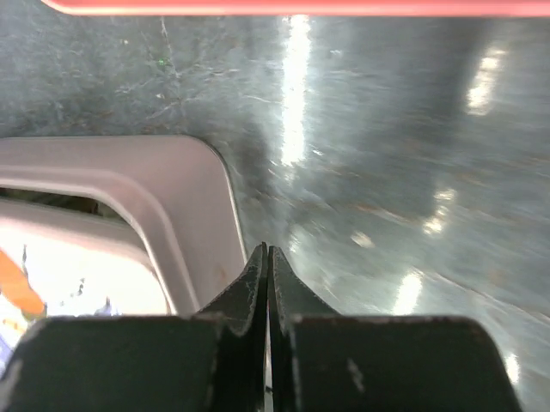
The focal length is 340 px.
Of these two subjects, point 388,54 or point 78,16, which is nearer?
point 388,54

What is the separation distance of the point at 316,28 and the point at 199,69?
2.06 inches

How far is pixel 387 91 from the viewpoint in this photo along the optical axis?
11.7 centimetres

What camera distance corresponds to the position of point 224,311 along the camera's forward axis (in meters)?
0.079

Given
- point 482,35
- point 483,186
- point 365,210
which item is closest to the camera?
point 482,35

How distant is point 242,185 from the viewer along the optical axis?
162 millimetres

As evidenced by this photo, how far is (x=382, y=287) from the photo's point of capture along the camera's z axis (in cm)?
15.9

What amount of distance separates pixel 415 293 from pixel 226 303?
10.5 cm

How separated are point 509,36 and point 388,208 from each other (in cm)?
6.9

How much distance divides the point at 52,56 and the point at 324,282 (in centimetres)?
18.0

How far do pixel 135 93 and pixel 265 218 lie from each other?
0.284ft

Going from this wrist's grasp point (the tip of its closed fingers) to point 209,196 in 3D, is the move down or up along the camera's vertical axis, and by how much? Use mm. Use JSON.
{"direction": "up", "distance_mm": 25}

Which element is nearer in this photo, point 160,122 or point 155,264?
point 155,264

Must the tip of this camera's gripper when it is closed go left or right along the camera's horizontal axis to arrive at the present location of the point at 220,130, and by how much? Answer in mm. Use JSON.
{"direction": "left", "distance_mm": 22}

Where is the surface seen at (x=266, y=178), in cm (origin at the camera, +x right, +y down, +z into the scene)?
(-0.3, -1.3, 15.4)

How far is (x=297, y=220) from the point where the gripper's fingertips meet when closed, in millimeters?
22

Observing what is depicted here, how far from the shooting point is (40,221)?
137 mm

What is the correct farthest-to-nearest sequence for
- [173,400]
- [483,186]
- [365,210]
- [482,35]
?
1. [365,210]
2. [483,186]
3. [482,35]
4. [173,400]

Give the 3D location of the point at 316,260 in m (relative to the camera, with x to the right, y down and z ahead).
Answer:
(0.021, 0.027, 0.167)

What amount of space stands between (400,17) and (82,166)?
12.5 cm

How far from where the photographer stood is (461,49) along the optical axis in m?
0.103

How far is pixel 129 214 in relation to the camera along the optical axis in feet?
0.364

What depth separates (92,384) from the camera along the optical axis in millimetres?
30

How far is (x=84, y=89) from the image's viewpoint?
0.171 meters

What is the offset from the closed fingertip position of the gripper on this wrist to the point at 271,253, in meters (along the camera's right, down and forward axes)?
(0.001, -0.002, -0.016)

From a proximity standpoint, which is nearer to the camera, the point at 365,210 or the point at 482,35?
the point at 482,35

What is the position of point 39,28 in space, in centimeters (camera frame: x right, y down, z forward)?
(-11.4, -8.7, 16.2)
